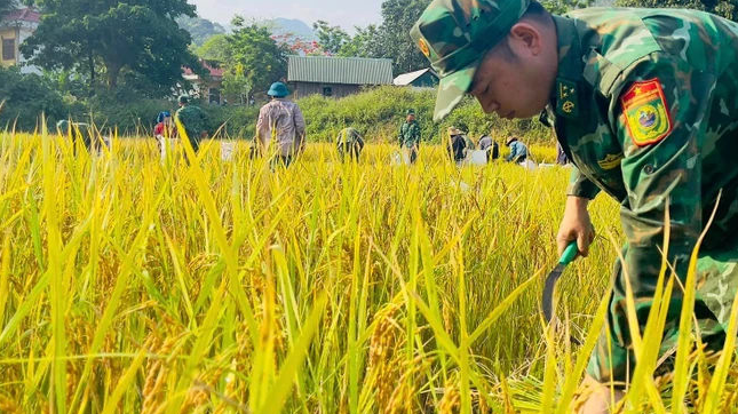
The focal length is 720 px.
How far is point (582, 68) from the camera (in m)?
1.330
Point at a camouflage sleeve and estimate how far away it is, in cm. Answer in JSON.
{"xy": [655, 192], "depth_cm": 112.0}
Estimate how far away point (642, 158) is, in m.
1.152
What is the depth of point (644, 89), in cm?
116.4
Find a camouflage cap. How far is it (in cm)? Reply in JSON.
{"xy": [466, 31], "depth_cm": 136.1}
